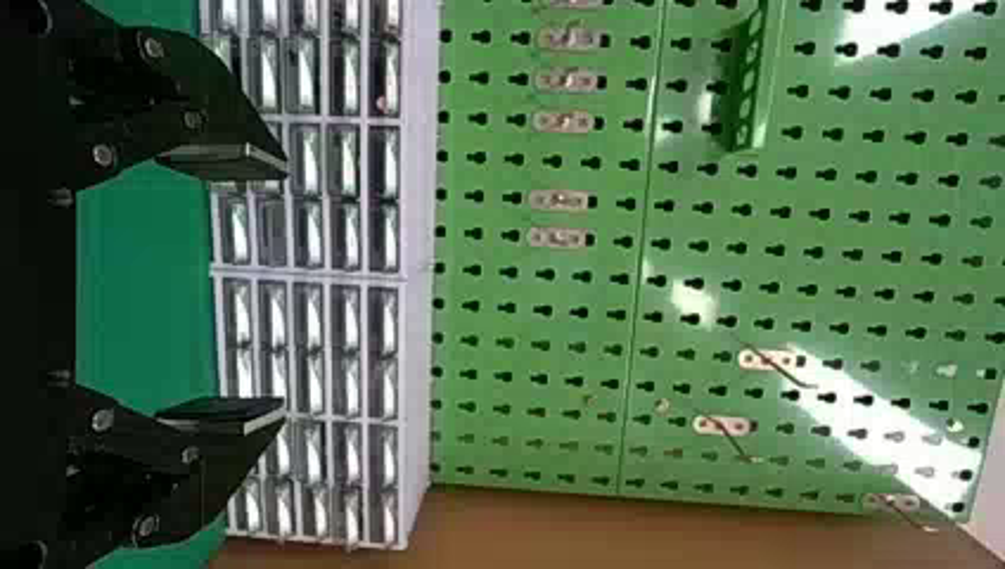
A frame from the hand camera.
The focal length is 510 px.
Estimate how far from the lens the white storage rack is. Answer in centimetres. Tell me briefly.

Maybe 59.8 centimeters.

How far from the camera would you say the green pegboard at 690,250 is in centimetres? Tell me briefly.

The depth is 73.7 centimeters.

